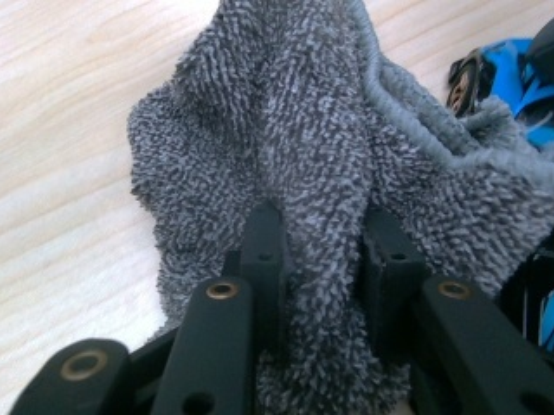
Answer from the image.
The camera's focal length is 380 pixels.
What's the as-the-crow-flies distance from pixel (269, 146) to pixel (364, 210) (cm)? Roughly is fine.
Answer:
The vector from pixel (269, 146) to pixel (364, 210) has a length of 3 cm.
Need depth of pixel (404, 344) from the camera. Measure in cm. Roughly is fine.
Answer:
The depth at pixel (404, 344) is 7 cm.
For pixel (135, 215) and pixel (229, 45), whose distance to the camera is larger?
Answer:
In this photo, of pixel (135, 215) and pixel (229, 45), the more distant one is pixel (135, 215).
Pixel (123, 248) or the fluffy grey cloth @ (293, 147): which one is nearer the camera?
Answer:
Of pixel (123, 248) and the fluffy grey cloth @ (293, 147), the shallower in depth is the fluffy grey cloth @ (293, 147).
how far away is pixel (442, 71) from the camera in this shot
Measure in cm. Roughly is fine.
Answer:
The distance from the camera to pixel (442, 71) comes out to 15 cm.
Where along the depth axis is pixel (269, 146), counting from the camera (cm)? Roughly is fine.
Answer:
The depth of pixel (269, 146) is 9 cm.
